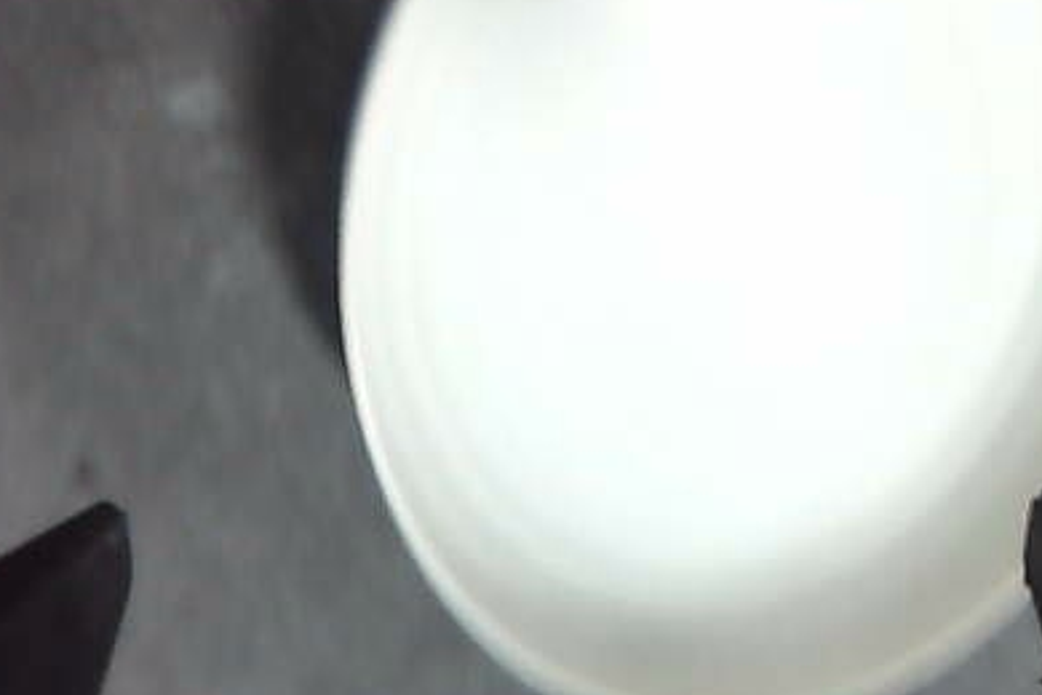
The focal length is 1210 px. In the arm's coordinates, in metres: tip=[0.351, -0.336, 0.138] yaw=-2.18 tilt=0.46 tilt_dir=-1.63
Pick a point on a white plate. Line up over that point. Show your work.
White plate: pixel (781, 196)
Spot straight below the gripper: (384, 353)
Gap right in the image: about 0.087 m
Gap up in the image: about 0.022 m
Image right, in the arm's axes = (cos(yaw), sin(yaw)) = (cos(-2.18), sin(-2.18)) = (-0.572, -0.820)
Image up, in the arm's axes = (-sin(yaw), cos(yaw)) = (0.820, -0.572)
Move = gap right * image right + gap up * image up = 0.087 * (-0.572, -0.820) + 0.022 * (0.820, -0.572) = (-0.032, -0.084) m
Target = tip + move = (0.351, -0.336) + (-0.032, -0.084) = (0.319, -0.420) m
Distance to move = sqrt((-0.032)^2 + (-0.084)^2) = 0.090 m
Lined up before the move (within 0.02 m)? 0.090 >= 0.02, so no
